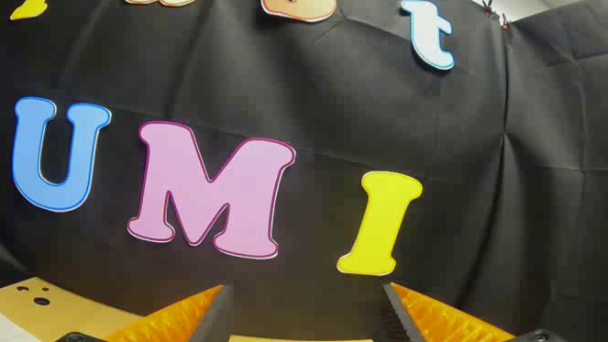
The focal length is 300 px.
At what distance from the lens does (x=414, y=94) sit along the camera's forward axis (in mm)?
752

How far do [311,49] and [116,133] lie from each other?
1.810 feet

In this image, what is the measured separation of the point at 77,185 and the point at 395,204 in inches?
33.30

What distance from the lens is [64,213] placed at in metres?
0.60

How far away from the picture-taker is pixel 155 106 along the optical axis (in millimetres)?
641

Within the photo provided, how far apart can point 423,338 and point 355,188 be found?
26.13 inches

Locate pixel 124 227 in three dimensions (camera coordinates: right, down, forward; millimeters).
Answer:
(-464, 171, 649)

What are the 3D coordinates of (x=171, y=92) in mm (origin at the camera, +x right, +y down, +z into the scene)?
(-323, -217, 646)

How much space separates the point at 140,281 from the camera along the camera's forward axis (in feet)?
2.22

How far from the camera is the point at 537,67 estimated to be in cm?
72.8

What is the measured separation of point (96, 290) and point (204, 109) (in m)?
0.69

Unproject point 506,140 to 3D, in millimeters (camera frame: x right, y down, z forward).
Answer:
(672, -108, 806)

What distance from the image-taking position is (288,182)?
27.84 inches

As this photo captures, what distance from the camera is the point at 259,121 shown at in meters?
0.68

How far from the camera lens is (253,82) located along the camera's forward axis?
0.67 metres

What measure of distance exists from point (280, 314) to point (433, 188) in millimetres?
597

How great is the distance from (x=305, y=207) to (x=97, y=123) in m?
0.59

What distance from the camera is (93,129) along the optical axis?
1.978 ft

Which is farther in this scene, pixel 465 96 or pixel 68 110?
pixel 465 96
